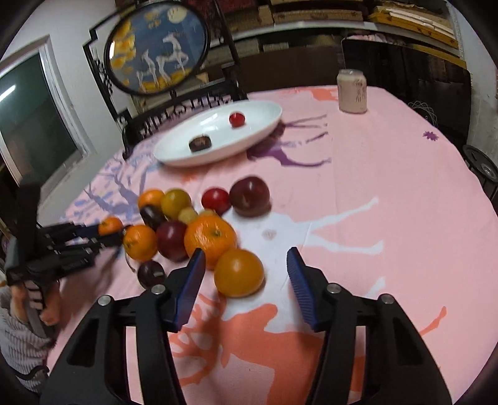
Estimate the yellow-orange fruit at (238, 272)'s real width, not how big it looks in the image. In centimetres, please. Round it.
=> approx. 4 cm
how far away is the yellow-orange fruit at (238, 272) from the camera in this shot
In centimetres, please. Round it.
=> approx. 13 cm
